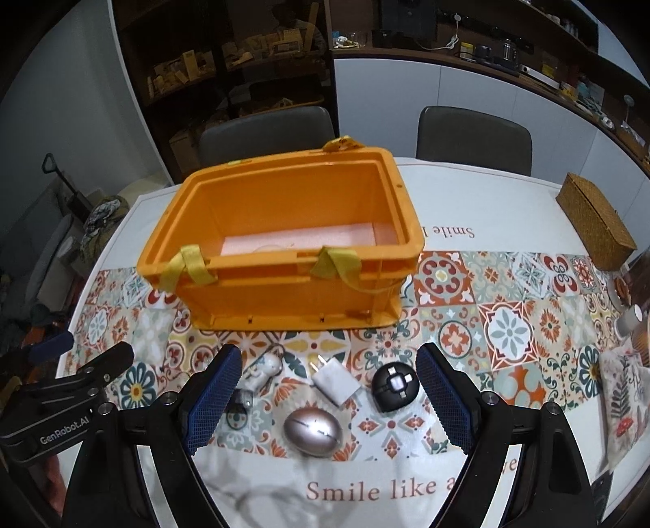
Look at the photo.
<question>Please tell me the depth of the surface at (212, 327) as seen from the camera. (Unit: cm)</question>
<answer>31.4 cm</answer>
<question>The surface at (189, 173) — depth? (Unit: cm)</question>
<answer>107.9 cm</answer>
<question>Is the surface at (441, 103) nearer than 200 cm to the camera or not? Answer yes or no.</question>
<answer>yes</answer>
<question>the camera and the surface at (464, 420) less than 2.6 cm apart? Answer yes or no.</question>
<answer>no</answer>
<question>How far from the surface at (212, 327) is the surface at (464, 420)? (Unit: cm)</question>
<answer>32.3 cm</answer>
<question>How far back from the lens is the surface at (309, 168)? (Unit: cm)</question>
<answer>31.4 cm</answer>
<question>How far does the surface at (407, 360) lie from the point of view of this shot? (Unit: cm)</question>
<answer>28.5 cm</answer>
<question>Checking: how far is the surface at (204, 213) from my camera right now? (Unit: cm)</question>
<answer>34.0 cm</answer>
